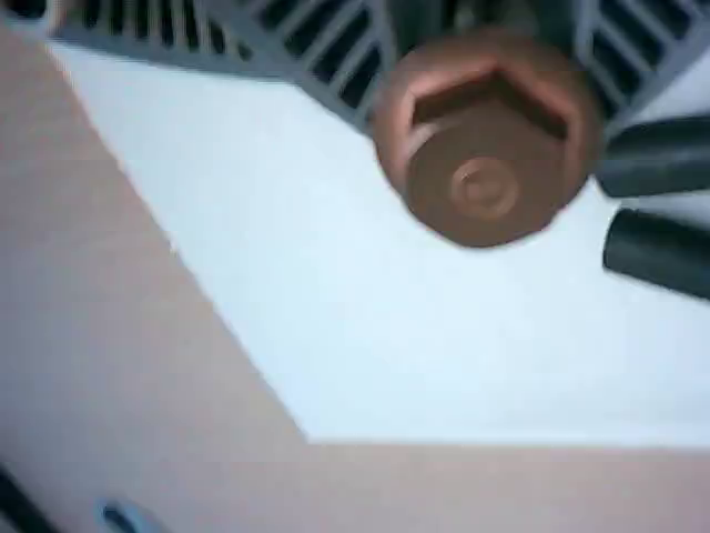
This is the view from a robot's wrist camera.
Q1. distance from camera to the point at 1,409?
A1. Around 194 mm

